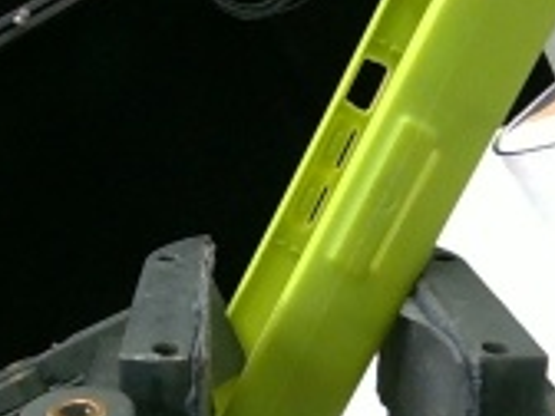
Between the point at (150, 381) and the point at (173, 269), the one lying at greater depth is the point at (173, 269).
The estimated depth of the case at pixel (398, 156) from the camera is 0.091m.
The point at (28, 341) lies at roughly 1.180m from the camera.
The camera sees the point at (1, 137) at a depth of 1.176m.
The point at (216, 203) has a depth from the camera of 1.399m.
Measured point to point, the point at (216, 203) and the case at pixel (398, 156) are 1.315m apart.
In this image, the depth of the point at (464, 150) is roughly 0.091m.
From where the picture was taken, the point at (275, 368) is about 0.094m away.
